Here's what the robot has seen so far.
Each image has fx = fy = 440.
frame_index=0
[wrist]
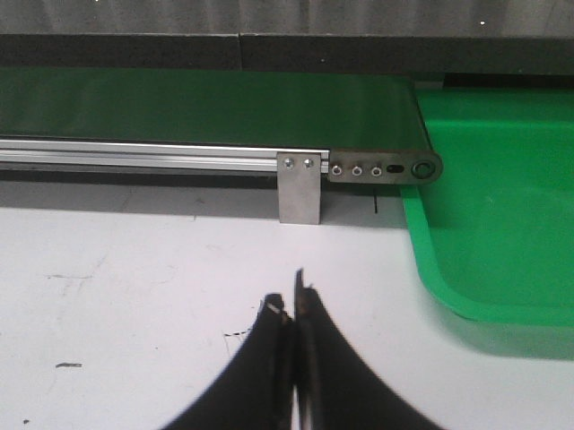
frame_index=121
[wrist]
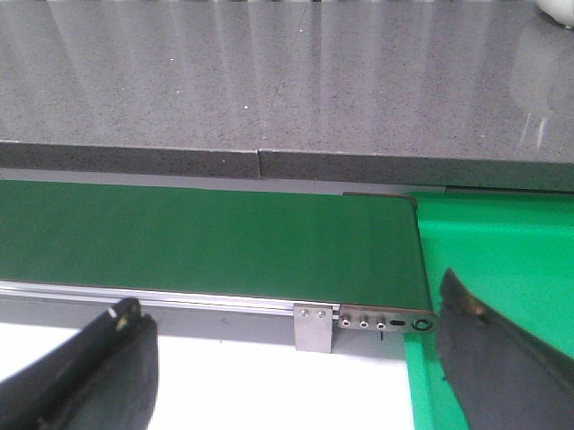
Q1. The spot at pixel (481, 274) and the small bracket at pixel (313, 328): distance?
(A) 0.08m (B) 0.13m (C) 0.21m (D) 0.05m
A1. (C)

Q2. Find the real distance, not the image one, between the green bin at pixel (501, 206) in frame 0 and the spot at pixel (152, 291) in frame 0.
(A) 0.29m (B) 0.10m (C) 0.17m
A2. (A)

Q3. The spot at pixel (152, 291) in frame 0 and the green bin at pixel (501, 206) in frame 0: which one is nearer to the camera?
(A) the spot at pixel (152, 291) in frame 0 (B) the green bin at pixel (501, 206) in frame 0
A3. (A)

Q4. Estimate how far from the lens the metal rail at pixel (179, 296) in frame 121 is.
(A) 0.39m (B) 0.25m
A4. (A)

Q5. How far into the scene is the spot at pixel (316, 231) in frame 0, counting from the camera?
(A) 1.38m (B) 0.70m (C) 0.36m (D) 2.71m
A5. (C)

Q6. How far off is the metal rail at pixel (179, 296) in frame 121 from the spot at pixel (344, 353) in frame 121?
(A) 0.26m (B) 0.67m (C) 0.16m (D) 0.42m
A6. (C)

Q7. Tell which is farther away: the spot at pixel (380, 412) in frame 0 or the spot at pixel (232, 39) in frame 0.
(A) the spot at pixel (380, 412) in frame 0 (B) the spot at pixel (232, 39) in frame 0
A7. (B)

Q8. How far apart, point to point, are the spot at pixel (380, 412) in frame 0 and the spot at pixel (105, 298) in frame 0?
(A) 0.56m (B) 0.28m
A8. (B)

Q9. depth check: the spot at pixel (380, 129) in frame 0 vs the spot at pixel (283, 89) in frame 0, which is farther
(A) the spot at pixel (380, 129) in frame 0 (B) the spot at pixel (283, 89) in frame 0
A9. (B)

